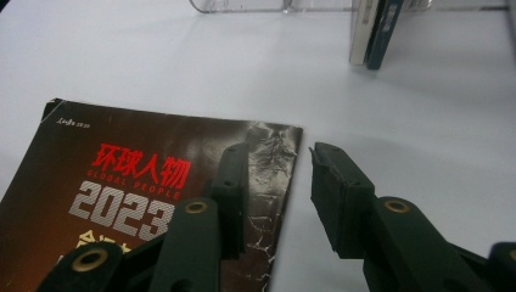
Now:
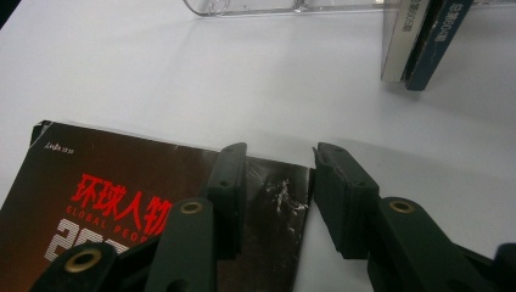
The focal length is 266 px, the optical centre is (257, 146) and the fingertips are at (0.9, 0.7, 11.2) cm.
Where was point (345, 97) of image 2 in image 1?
[322, 76]
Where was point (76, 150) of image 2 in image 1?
[91, 124]
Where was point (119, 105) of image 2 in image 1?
[130, 86]
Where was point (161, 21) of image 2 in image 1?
[166, 16]
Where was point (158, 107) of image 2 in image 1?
[167, 87]
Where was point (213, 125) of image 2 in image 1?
[217, 100]
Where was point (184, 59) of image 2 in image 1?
[189, 48]
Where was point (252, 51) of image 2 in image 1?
[248, 42]
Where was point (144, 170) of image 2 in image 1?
[158, 137]
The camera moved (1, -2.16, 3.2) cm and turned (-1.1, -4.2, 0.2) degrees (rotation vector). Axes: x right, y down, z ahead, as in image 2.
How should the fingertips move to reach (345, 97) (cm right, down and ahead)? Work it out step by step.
In image 1: (322, 76)
Lens distortion: small
Corrected for the turn = (322, 76) rotated by (1.1, 4.2, -0.2) degrees = (343, 69)
Disparity in y = 69 - 97 = -28 px
Pixels from centre = 69 - 146 = -77 px
Depth = (focal length · move down - pixels from centre · move ahead) / disparity = (266 · (-2.16) - (-77) · 3.2) / (-28) = (-574.56 - (-246.4)) / (-28) = -328.16 / (-28) = 11.7 cm
Right of the camera = (x - centre x) · depth / focal length = (345 - 257) · 11.7 / 266 = 3.9 cm
Down from the camera = (y - centre y) · depth / focal length = (97 - 146) · 11.7 / 266 = -2.2 cm
Offset = (right, down, depth) - fingertips = (3.9, -2.2, 11.7) - (0.9, 0.7, 11.2) = (3.0, -2.9, 0.5) cm
Is that point where the fingertips would close? no
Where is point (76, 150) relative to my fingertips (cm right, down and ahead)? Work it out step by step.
In image 1: (91, 124)
Lens distortion: small
Corrected for the turn = (91, 124) rotated by (1.1, 4.2, -0.2) degrees = (117, 120)
Disparity in x = 117 - 76 = 41 px
Pixels from centre = 117 - 257 = -140 px
Depth = (focal length · move right - pixels from centre · move ahead) / disparity = (266 · 1 - (-140) · 3.2) / 41 = (266 - (-448)) / 41 = 714 / 41 = 17.4 cm
Right of the camera ≈ -12.0 cm
Down from the camera ≈ 0.2 cm
Offset = (right, down, depth) - fingertips = (-12.0, 0.2, 17.4) - (0.9, 0.7, 11.2) = (-12.9, -0.5, 6.2) cm
Is that point where the fingertips would close? no
